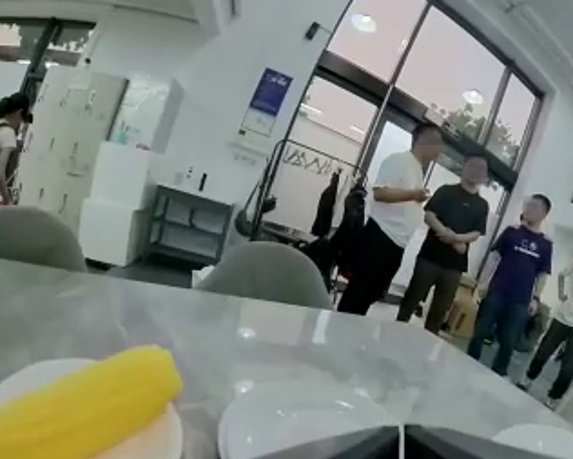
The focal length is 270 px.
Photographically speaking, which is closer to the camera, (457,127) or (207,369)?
(207,369)

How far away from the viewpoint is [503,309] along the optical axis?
5.633ft

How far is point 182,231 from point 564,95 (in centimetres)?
620.8

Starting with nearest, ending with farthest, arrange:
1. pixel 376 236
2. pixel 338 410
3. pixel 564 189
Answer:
pixel 338 410
pixel 376 236
pixel 564 189

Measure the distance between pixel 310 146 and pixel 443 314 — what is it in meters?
2.418

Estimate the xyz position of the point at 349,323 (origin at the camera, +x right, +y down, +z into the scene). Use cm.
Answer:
(11.2, 17.9, 49.7)

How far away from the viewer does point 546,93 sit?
3.353m

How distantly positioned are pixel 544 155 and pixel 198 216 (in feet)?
16.683

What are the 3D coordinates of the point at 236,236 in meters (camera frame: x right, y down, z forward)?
(-0.524, 0.071, 3.091)

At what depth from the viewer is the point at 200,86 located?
2942 millimetres

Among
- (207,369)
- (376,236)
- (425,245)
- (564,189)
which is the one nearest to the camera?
(207,369)

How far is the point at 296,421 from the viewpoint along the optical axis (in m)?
0.210

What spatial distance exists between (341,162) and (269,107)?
970 mm

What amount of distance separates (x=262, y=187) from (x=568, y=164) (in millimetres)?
5158

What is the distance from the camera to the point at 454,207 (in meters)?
1.856

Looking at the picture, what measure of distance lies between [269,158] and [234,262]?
240.4 cm

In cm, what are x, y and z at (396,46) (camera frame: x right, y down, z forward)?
(121.3, -250.6, 328.8)

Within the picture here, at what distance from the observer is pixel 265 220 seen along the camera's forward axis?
3.222 metres

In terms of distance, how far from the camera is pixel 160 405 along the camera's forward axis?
185 millimetres

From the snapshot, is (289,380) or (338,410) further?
(289,380)

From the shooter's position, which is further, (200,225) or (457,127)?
(457,127)

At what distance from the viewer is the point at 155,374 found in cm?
19.1

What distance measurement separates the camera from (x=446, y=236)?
179.1 centimetres
